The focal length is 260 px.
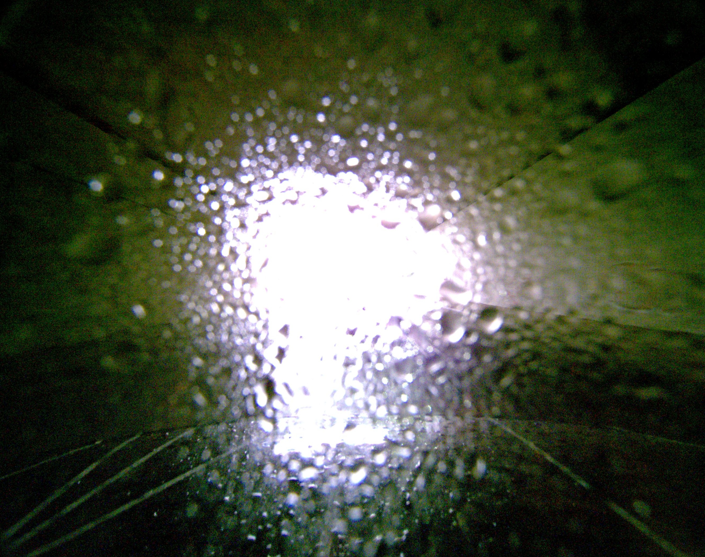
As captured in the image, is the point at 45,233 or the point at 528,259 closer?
the point at 45,233

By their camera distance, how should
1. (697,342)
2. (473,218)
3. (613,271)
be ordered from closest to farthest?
(697,342), (613,271), (473,218)

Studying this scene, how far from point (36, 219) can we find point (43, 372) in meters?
3.13

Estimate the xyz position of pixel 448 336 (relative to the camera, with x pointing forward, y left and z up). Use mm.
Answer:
(7603, -2880, -1731)

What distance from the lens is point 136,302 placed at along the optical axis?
7704 millimetres

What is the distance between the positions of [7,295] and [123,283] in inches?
95.9

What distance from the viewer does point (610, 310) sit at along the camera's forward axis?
7423mm

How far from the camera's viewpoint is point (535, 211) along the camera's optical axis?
1054 cm

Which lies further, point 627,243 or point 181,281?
point 181,281

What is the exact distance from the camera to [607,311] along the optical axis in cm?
750

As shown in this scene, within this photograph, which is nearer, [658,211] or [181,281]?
[658,211]

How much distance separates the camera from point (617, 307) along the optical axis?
720cm

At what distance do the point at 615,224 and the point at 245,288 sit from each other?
1617 cm

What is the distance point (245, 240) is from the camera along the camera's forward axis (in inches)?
609

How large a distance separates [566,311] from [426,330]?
16.9 ft

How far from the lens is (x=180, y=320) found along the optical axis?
31.4ft

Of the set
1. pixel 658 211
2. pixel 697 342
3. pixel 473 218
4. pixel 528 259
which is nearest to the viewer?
pixel 697 342

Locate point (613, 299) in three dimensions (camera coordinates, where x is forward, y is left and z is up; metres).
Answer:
(7.31, -7.51, -0.62)

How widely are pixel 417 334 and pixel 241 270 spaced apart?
10955 mm

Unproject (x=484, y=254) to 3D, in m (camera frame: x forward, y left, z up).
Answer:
(14.85, -7.65, 1.34)

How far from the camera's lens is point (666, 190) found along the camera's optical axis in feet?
20.0

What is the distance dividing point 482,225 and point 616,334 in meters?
9.57

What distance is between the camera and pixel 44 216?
552cm
